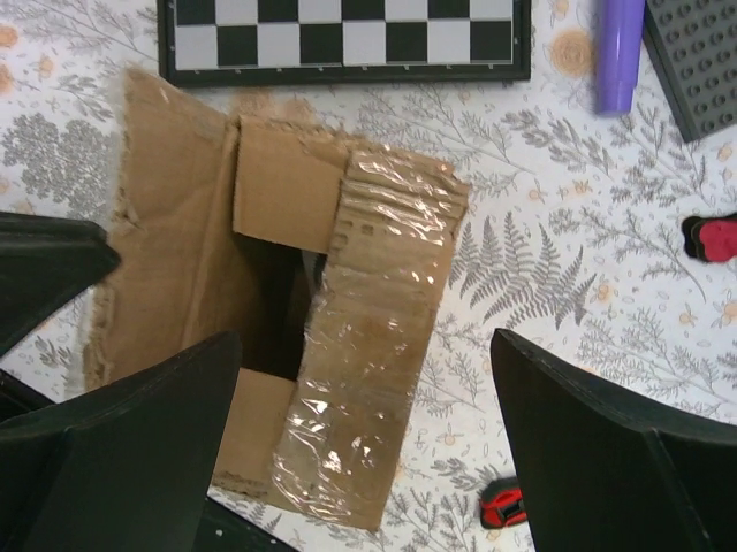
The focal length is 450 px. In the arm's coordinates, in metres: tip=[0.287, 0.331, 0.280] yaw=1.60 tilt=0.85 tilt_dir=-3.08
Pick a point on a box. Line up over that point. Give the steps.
Box: at (226, 196)
Where the gripper would land: (370, 323)
Error right in the picture: about -0.062 m
Error up in the picture: about 0.056 m
Picture right, in the arm's axes = (cos(yaw), sin(yaw)) = (cos(1.60), sin(1.60)) = (-0.029, 1.000)
Picture up, in the arm's axes = (-sin(yaw), cos(yaw)) = (-1.000, -0.029)
Move = error right * picture right + error up * picture up = -0.062 * (-0.029, 1.000) + 0.056 * (-1.000, -0.029) = (-0.054, -0.064) m
New position = tip + move = (0.287, 0.331) + (-0.054, -0.064) = (0.233, 0.267) m
Distance to move = sqrt((-0.054)^2 + (-0.064)^2) = 0.084 m
Lined up already (within 0.02 m)? 0.084 >= 0.02, so no
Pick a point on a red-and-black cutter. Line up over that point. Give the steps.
Red-and-black cutter: at (502, 506)
Where the gripper would land: (370, 323)
Error right in the picture: about 0.111 m
Error up in the picture: about -0.188 m
Picture right, in the arm's axes = (cos(yaw), sin(yaw)) = (cos(1.60), sin(1.60)) = (-0.029, 1.000)
Picture up, in the arm's axes = (-sin(yaw), cos(yaw)) = (-1.000, -0.029)
Move = error right * picture right + error up * picture up = 0.111 * (-0.029, 1.000) + (-0.188) * (-1.000, -0.029) = (0.185, 0.116) m
New position = tip + move = (0.287, 0.331) + (0.185, 0.116) = (0.472, 0.447) m
Distance to move = sqrt(0.185^2 + 0.116^2) = 0.218 m
Lined up already (within 0.02 m)? 0.218 >= 0.02, so no
